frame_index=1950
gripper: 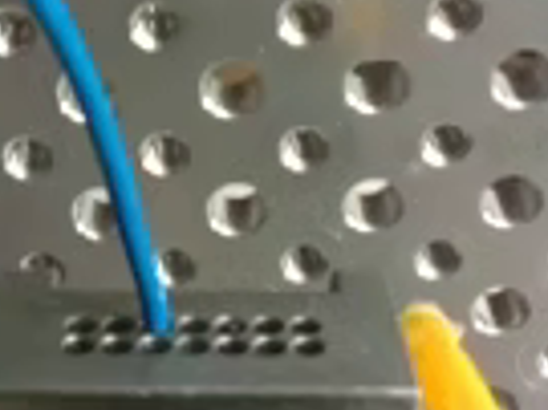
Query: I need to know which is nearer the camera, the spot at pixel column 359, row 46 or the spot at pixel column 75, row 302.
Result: The spot at pixel column 75, row 302
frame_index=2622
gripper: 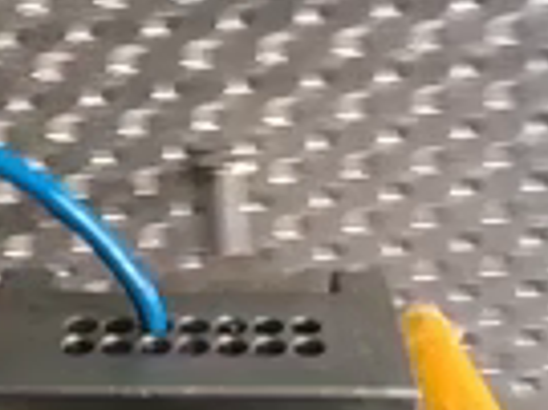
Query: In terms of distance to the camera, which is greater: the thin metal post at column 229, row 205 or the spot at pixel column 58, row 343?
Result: The thin metal post at column 229, row 205
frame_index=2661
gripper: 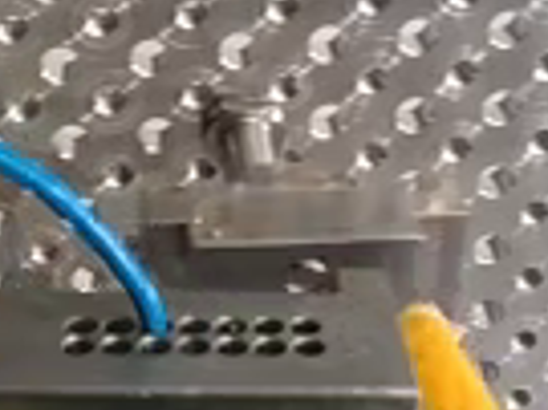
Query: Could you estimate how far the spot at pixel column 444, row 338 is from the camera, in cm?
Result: 12.7 cm
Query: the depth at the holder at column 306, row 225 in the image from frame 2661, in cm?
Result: 16.0 cm
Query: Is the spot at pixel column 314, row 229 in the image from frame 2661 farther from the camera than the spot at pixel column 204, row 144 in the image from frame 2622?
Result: No
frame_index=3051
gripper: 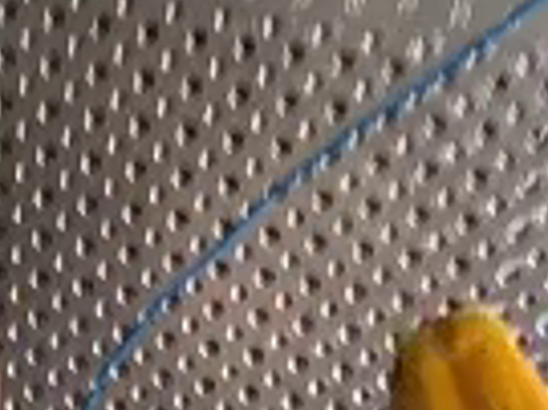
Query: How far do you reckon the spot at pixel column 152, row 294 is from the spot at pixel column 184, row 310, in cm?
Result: 1.6 cm
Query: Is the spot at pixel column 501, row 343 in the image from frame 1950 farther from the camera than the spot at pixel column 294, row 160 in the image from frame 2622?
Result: No
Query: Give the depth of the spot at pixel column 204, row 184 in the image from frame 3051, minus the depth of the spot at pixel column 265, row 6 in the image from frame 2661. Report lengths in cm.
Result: 25.1 cm
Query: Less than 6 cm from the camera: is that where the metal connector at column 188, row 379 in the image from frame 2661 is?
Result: No
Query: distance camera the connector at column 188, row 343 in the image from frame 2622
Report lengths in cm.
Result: 11.8 cm
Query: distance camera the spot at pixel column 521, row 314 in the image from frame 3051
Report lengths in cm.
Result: 52.6 cm
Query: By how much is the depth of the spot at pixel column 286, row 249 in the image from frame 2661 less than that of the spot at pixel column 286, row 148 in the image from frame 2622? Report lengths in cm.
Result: 18.1 cm
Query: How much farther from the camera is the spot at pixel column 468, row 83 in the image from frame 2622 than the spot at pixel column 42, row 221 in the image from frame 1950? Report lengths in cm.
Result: 15.0 cm
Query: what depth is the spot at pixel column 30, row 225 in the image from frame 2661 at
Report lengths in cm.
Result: 29.0 cm
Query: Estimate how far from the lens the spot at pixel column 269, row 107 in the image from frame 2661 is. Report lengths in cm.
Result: 27.8 cm
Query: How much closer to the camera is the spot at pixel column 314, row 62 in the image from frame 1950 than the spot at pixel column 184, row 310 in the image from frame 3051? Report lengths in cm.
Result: 37.6 cm
